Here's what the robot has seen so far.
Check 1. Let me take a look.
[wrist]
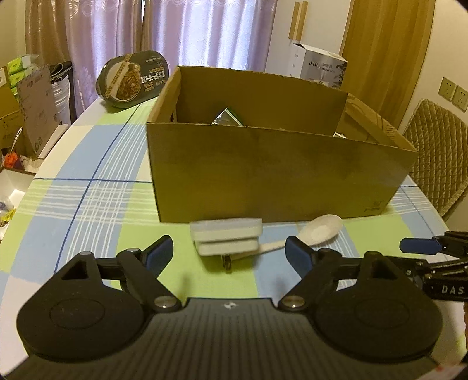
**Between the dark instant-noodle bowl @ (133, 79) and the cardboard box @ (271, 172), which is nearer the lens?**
cardboard box

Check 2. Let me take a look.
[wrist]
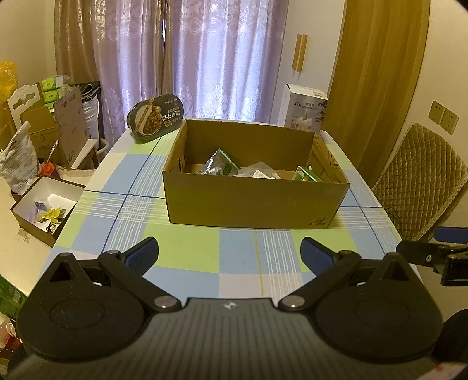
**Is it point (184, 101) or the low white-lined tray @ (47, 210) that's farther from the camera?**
point (184, 101)

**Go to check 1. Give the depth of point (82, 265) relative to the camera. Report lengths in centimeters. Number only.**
7.6

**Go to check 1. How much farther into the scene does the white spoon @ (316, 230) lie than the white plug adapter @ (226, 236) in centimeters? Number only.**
7.0

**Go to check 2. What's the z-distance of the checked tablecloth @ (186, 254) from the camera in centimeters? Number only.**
36.6

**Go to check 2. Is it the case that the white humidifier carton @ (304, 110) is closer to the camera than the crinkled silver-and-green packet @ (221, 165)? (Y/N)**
N

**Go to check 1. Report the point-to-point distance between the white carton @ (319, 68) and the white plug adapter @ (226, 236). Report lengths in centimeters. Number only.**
52.8

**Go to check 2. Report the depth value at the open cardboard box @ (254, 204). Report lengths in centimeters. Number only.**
38.2

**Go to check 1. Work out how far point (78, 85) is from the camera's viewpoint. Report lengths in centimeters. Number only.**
115.0

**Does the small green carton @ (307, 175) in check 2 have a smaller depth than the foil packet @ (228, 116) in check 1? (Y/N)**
N

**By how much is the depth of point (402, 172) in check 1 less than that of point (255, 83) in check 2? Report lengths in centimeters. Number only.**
124.4

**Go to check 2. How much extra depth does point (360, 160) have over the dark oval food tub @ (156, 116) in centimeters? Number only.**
32.3

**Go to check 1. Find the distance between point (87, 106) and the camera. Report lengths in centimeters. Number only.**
128.7

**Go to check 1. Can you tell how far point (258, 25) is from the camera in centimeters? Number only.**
112.0

